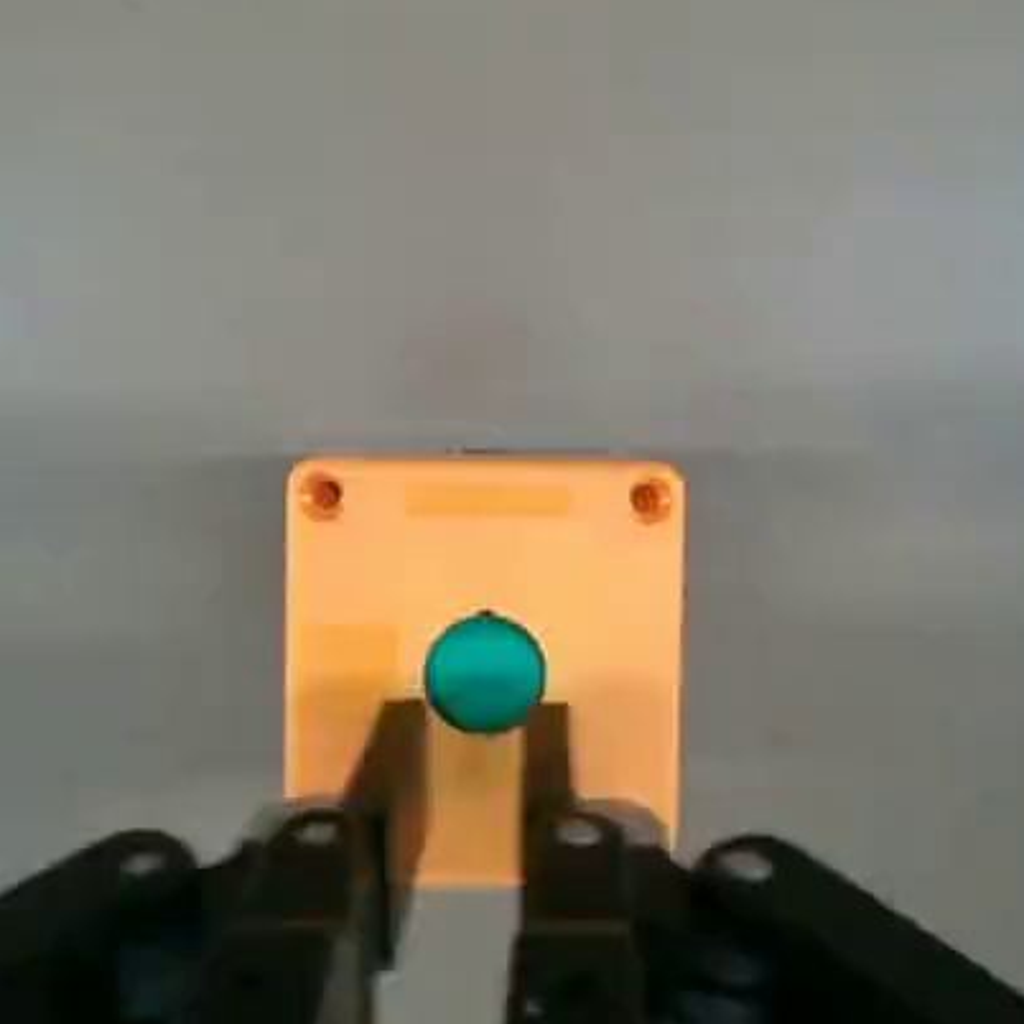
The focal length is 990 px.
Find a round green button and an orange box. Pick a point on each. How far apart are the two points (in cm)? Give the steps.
Round green button: pixel (485, 663), depth ≈ 17.3 cm
Orange box: pixel (401, 546), depth ≈ 17.6 cm
Offset across the image ≈ 2.5 cm
Depth offset = 17.6 - 17.3 = 0.3 cm
Distance = √(offset across the image² + depth offset²) = √(2.5² + 0.3²) = 2.5 cm
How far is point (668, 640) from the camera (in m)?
0.179
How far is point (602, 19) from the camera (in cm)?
24.4
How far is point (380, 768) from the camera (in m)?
0.127
